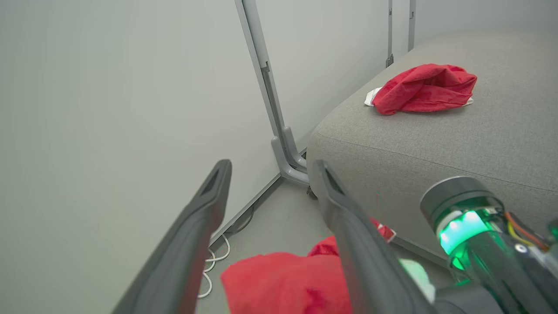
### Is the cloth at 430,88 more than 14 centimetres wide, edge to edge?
No.

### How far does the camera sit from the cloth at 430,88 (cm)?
43.9 centimetres.

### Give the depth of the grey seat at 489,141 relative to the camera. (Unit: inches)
14.1 inches.

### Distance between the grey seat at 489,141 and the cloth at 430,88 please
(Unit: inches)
5.8 inches.

